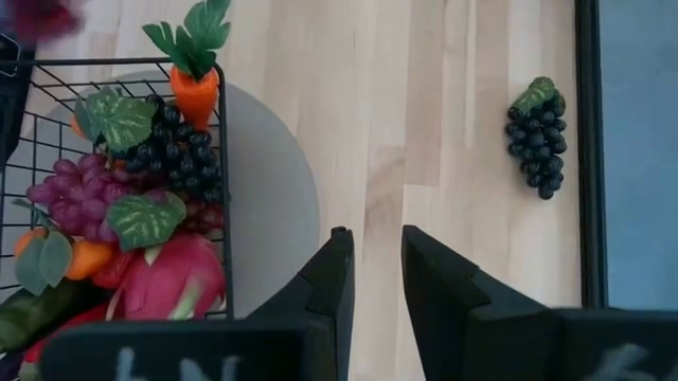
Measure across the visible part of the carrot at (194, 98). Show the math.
Physical span ≈ 3.5 cm
Edge pixels: (175, 97), (216, 100)
Span in the image = sqrt((216 - 175)^2 + (100 - 97)^2) = 41 px
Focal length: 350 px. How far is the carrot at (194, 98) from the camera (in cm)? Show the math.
Depth = focal length * physical span / span in the image = 350 * 3.5 / 41 = 29.9 cm
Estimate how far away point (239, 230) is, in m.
0.417
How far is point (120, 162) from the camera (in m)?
0.324
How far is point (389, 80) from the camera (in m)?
0.460
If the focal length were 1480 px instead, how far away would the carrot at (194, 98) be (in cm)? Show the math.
Depth = focal length * physical span / span in the image = 1480 * 3.5 / 41 = 126.3 cm
